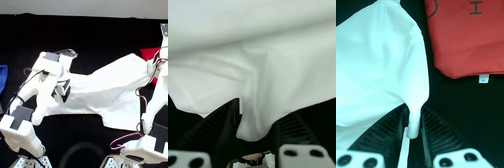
**i need the depth for the white shirt seen at (266, 52)**
Depth: 5.4 in.

**Estimate the distance from the camera to the spot at (218, 5).**
Its depth is about 4.8 in.

**Depth to the spot at (248, 14), please.**
Depth: 4.9 in.

